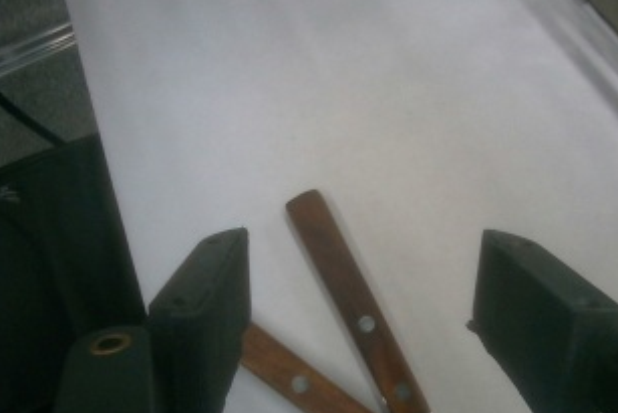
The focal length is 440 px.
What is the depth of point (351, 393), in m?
0.16
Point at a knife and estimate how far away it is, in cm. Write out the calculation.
Location: (311, 214)
Edges: (354, 341), (386, 324)
Span in pixels = √((386 - 354)² + (341 - 324)²) = 36 px
Actual span ≈ 1.4 cm
Depth = focal length · actual span / span in pixels = 440 · 1.4 / 36 = 17.1 cm
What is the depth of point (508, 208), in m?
0.18
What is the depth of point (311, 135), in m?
0.21
